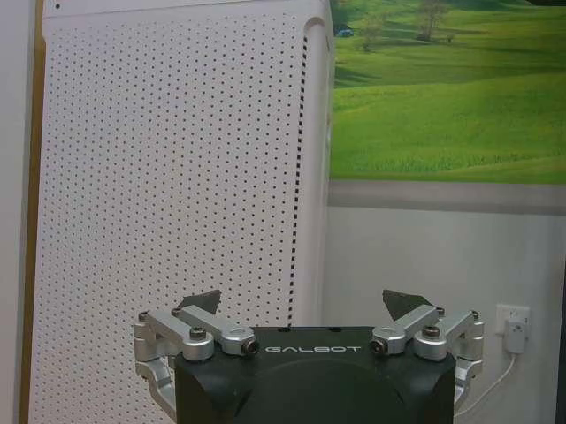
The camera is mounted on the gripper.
What distance separates the tall white perforated appliance at x=178, y=177 from the camera (m)? Round it. Just the number.
0.60
what is distance of the spot at x=435, y=89 to the camera
Answer in m. Round it. Just the number.
0.99
Of the two, the spot at x=94, y=355 and the spot at x=368, y=253, which one is farther back?
spot at x=368, y=253
how far between the tall white perforated appliance at x=178, y=177 and the spot at x=183, y=228
Answer in m. Round it. Just the number.
0.09
Depth to the spot at x=221, y=257, please. Answer in m. Round it. Just the number.
0.59
Depth reading at the spot at x=102, y=102 (m)? Round it. Just the number.
0.64
Please report the distance between the lens and the spot at x=183, y=228. Answer in m. Round it. Just the number.
0.60
